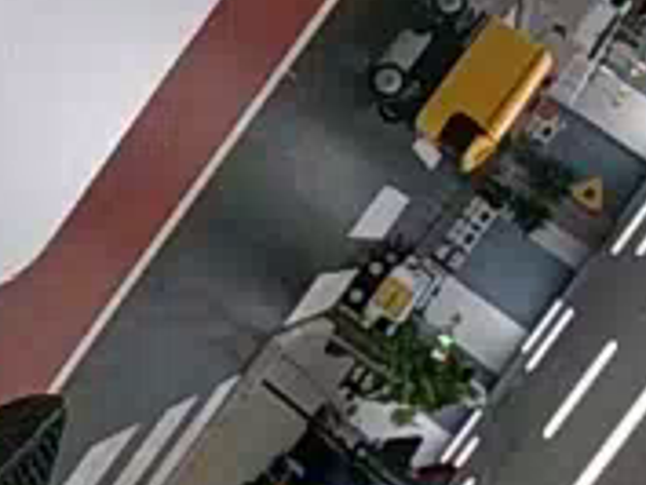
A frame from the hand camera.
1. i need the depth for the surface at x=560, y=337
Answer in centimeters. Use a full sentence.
The surface at x=560, y=337 sits 1195 centimeters from the camera.
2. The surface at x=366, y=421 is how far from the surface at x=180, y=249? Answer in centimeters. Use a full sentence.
Between the surface at x=180, y=249 and the surface at x=366, y=421, the distance is 759 centimeters.
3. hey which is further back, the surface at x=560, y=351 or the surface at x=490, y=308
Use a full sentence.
Of the surface at x=560, y=351 and the surface at x=490, y=308, the camera is farther from the surface at x=490, y=308.
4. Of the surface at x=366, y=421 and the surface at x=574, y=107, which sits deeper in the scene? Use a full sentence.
As for the surface at x=366, y=421 and the surface at x=574, y=107, the farther away is the surface at x=574, y=107.
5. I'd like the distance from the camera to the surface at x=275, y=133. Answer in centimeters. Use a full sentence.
The range from the camera to the surface at x=275, y=133 is 354 centimeters.
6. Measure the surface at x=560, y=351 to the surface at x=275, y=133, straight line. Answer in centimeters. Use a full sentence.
Between the surface at x=560, y=351 and the surface at x=275, y=133, the distance is 880 centimeters.
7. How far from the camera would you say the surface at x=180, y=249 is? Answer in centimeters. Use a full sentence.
Looking through the camera, the surface at x=180, y=249 is about 351 centimeters away.
